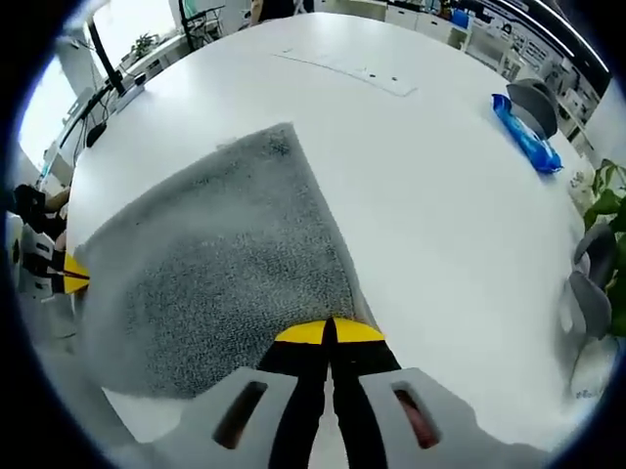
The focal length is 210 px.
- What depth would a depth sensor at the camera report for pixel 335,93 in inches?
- approximately 8.6 in
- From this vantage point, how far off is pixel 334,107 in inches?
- approximately 8.1 in
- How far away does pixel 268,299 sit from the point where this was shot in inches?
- approximately 4.6 in
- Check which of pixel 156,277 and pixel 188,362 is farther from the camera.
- pixel 156,277
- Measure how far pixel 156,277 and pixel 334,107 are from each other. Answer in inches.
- approximately 9.6 in
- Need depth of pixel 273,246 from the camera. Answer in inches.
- approximately 5.1 in
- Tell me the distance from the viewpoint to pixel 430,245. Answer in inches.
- approximately 5.6 in
